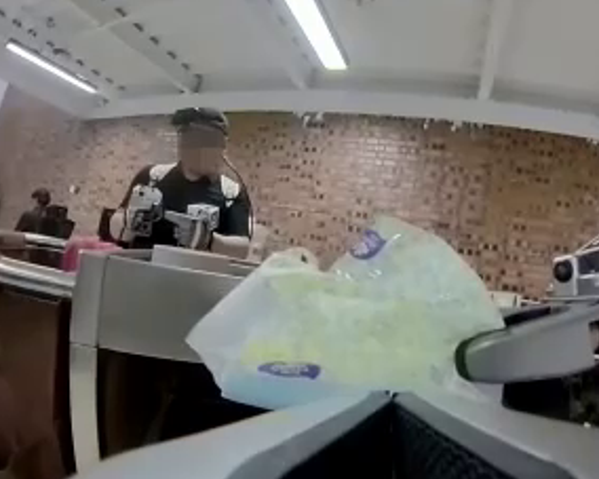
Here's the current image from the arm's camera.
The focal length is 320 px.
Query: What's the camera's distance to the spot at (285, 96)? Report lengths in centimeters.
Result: 287 centimeters
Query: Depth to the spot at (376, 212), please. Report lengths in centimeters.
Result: 247 centimeters
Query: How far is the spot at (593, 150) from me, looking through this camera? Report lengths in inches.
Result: 71 inches
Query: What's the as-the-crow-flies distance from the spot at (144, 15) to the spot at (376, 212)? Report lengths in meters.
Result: 2.60 meters
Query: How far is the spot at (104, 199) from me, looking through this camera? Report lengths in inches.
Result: 137 inches
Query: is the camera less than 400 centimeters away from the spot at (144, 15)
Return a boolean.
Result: true
